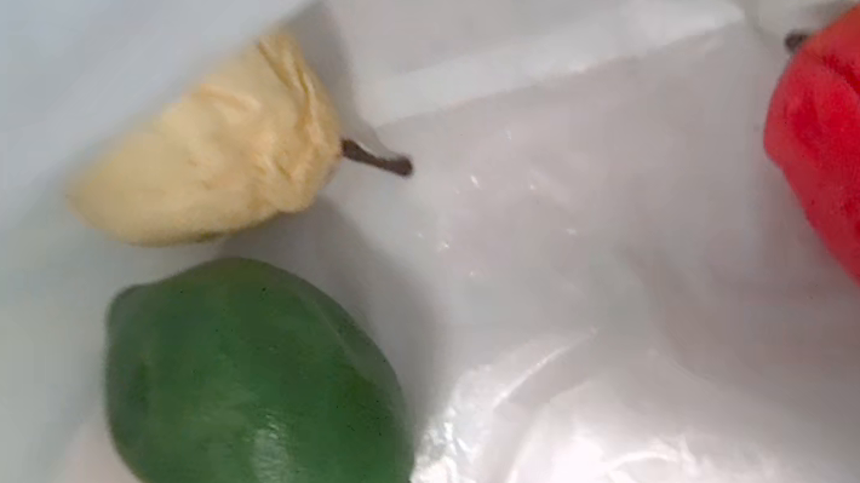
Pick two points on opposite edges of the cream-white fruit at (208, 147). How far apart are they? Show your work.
Real span ~ 7.8 cm
Edges: (66, 197), (334, 104)
Apparent span = sqrt((334 - 66)**2 + (197 - 104)**2) = 284 px
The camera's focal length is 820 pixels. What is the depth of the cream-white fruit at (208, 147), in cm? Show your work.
Distance = focal length * real span / apparent span = 820 * 7.8 / 284 = 22.5 cm
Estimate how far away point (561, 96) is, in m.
0.223
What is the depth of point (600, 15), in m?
0.220
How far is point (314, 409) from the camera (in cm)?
19.4
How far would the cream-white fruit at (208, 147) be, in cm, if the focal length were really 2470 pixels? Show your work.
Distance = focal length * real span / apparent span = 2470 * 7.8 / 284 = 67.8 cm
